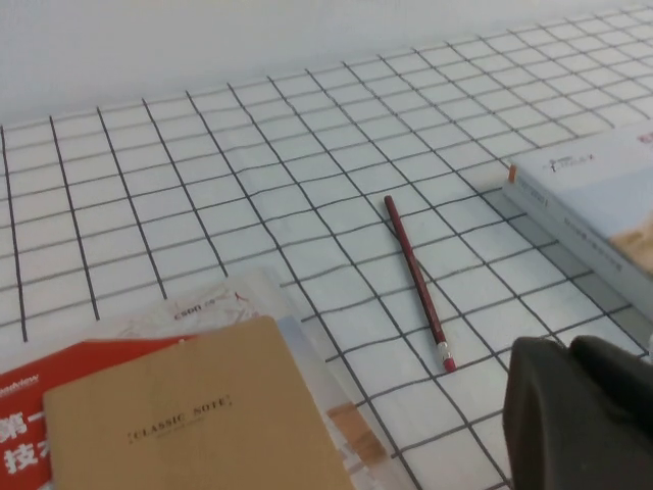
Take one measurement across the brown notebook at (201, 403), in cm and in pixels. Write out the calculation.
Actual size ≈ 15.4 cm
Edge pixels: (44, 403), (313, 403)
Size in pixels = 313 - 44 = 269 px
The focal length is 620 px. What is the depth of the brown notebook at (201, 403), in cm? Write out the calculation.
Distance = focal length * actual size / size in pixels = 620 * 15.4 / 269 = 35.5 cm
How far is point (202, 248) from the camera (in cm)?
49.7
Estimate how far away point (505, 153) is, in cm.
59.7
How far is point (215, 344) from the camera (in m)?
0.38
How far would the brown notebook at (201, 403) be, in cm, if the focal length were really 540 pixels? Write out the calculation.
Distance = focal length * actual size / size in pixels = 540 * 15.4 / 269 = 30.9 cm
